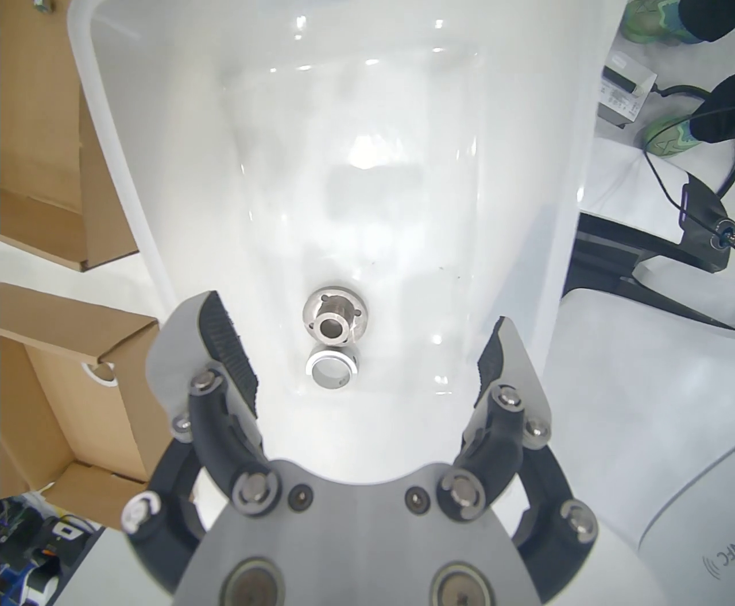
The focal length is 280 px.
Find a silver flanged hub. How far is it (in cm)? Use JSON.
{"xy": [335, 316], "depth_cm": 21.5}
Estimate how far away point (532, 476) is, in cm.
7.1
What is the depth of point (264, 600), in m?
0.04
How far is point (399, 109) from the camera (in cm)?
17.4
